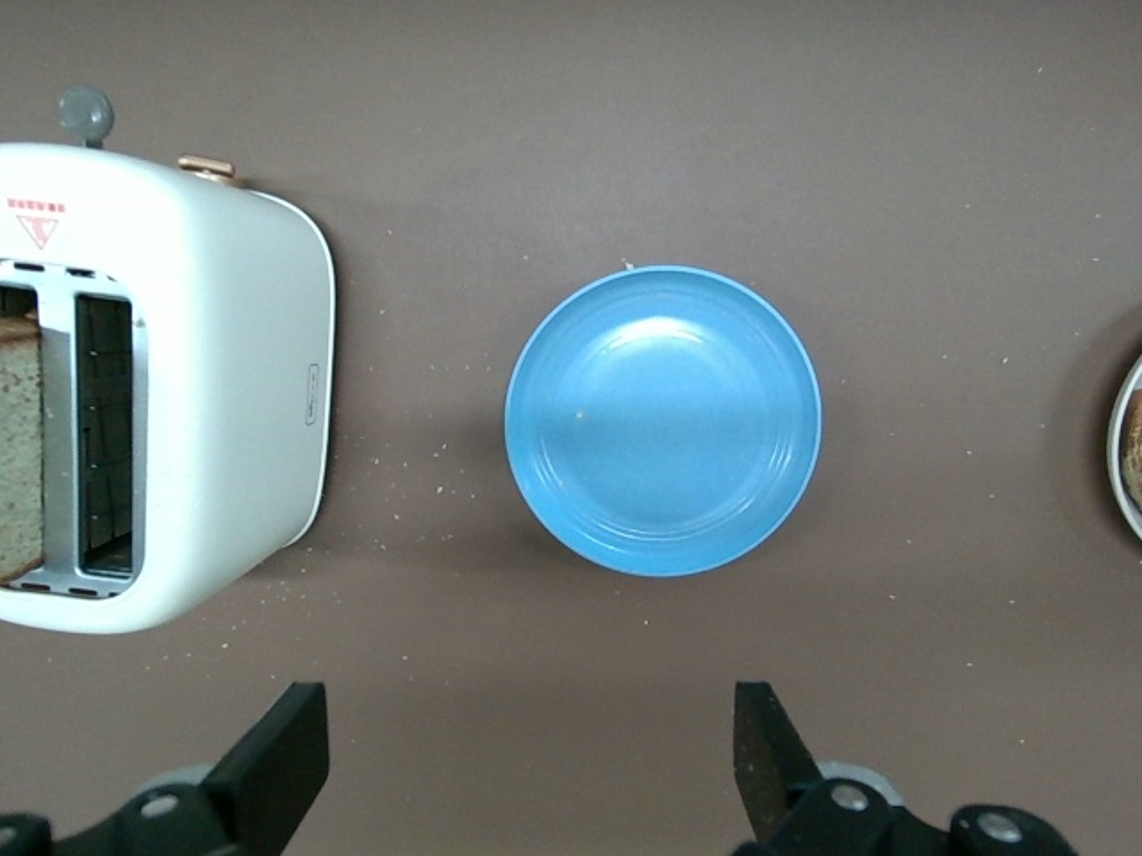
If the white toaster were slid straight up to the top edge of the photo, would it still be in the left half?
Yes
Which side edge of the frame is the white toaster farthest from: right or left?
Right
